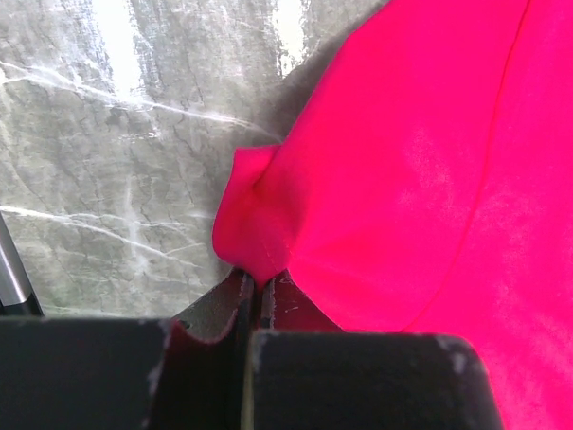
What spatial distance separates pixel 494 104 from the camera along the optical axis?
165 millimetres

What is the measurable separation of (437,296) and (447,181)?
0.064 m

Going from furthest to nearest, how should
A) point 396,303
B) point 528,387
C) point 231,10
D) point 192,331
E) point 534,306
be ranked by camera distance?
point 528,387
point 534,306
point 396,303
point 231,10
point 192,331

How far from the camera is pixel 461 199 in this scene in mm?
180

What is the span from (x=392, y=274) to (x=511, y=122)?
0.089 metres

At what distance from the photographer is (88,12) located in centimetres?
13.0

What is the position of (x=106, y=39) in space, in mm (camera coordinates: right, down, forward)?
(-66, -65, 134)

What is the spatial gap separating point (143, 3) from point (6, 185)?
9.2cm

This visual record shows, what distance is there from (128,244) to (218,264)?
43mm

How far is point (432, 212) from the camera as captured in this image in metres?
0.179

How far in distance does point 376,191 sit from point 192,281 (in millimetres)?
98

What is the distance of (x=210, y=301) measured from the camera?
91mm

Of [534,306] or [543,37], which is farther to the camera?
[534,306]

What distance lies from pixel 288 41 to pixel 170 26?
0.045 meters

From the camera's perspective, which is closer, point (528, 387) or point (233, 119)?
point (233, 119)

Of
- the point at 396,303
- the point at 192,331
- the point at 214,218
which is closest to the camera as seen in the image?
the point at 192,331

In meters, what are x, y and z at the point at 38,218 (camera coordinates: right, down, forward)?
(-0.107, 0.001, 0.156)

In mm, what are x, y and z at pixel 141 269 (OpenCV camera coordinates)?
(-69, 26, 174)

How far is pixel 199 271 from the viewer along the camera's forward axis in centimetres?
18.0

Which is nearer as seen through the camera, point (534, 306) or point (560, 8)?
point (560, 8)

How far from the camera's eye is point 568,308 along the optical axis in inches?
8.56

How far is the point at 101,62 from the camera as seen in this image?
137mm

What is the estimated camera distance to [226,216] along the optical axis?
15.5 cm
